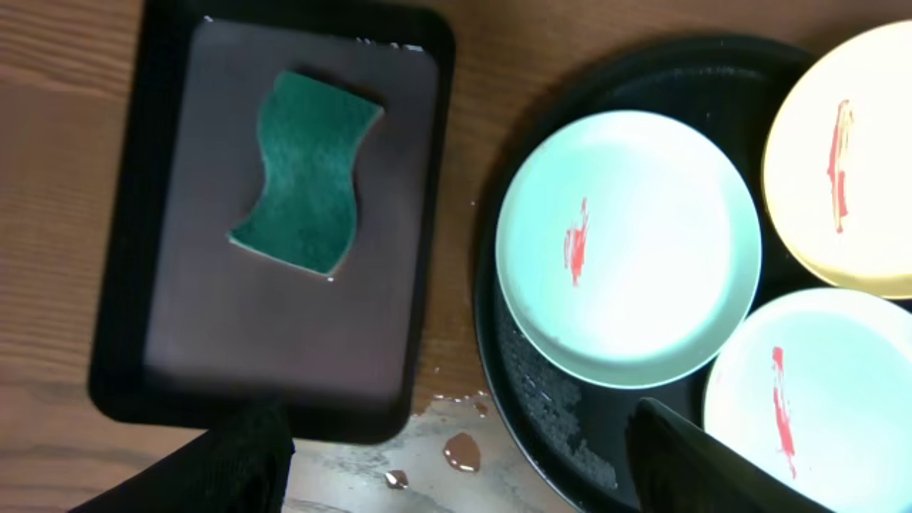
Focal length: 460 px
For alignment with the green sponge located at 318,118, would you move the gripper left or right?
left
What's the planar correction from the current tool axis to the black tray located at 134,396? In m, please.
left by 0.202, down by 0.132
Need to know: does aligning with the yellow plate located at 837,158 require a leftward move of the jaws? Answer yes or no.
no
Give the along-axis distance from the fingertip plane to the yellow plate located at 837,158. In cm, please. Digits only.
25.5
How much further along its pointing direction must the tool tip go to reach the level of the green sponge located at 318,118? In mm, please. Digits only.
223
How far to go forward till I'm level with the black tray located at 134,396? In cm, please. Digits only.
14.7
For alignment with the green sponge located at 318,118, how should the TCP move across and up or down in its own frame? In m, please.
left by 0.087, up by 0.023
